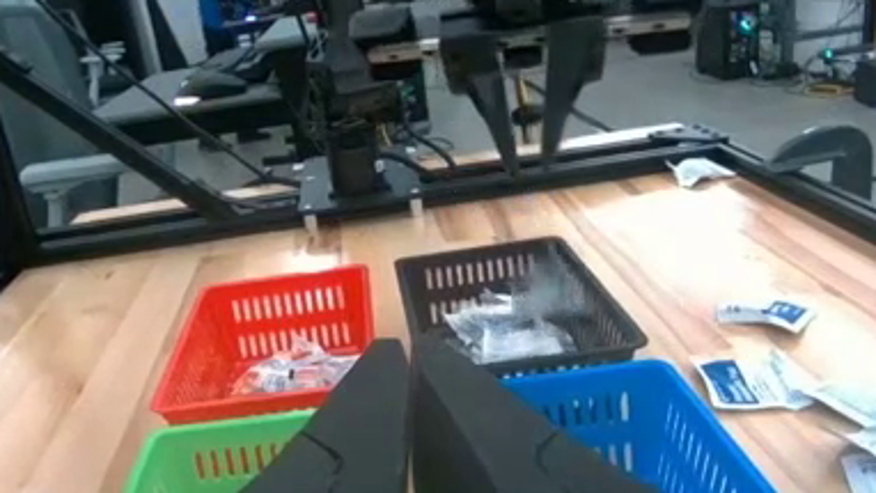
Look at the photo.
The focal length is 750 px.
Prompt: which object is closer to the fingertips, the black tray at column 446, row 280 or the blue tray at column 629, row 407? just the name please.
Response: The blue tray.

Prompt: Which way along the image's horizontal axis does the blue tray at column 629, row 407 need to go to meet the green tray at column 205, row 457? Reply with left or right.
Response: Left.

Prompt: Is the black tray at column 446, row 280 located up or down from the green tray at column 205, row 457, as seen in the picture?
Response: Up.

